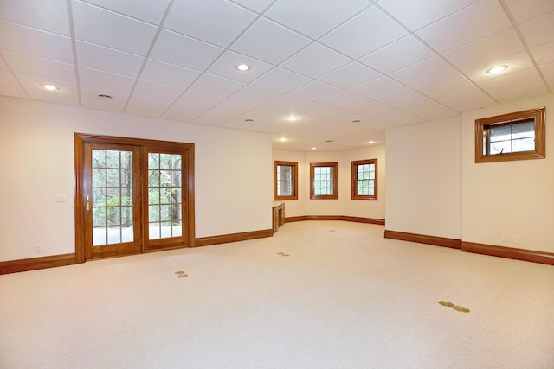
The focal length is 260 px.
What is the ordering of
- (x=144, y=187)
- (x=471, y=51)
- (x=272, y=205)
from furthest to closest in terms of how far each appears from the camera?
(x=272, y=205) → (x=144, y=187) → (x=471, y=51)

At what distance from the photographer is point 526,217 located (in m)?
4.27

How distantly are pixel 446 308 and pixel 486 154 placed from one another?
3548 millimetres

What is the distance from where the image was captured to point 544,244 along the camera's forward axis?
4.09 m

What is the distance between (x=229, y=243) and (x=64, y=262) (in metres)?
2.89

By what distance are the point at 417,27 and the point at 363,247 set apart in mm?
4137

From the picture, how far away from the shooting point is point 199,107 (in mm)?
4488

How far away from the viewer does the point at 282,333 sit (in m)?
2.23

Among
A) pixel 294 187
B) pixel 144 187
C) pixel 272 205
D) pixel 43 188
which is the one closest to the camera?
pixel 43 188

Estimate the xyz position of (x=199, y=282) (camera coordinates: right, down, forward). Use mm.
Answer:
(-1026, 1295, 3432)

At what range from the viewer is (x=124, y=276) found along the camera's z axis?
364 centimetres

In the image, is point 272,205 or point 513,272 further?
point 272,205

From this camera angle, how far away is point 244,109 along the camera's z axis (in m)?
4.59

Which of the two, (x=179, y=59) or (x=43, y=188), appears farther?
(x=43, y=188)

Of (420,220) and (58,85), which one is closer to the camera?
(58,85)

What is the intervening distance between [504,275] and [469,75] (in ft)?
9.03

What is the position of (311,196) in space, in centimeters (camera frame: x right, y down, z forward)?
(129, 46, 980)

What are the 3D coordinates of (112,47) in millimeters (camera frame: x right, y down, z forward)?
(-1623, -1346, 2551)

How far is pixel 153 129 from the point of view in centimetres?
508

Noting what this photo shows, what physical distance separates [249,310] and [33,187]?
4.00 m

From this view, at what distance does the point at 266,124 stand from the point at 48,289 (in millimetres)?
4449

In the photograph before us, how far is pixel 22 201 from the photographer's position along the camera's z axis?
399cm

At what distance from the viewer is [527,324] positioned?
2309 mm
